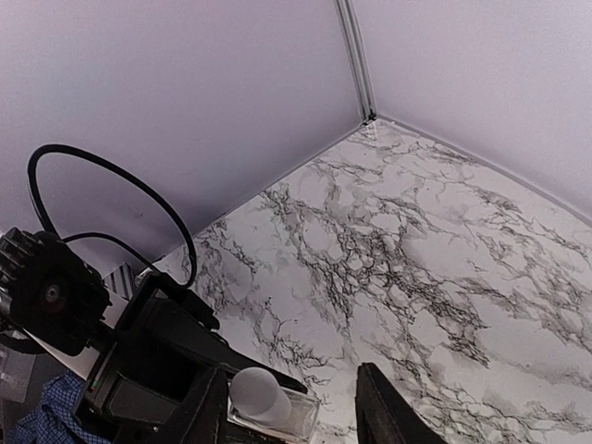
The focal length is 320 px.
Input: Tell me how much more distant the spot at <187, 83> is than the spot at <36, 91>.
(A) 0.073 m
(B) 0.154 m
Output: B
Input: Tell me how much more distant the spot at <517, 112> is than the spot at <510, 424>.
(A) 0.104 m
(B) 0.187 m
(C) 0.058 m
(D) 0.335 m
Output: B
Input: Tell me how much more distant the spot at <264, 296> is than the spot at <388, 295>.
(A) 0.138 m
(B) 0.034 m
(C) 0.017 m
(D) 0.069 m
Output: D
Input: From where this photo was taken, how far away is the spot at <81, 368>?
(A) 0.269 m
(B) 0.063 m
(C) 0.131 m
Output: C
